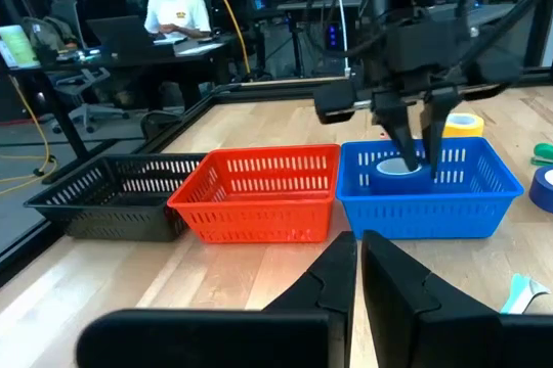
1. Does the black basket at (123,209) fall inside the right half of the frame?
no
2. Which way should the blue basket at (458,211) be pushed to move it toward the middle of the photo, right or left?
left
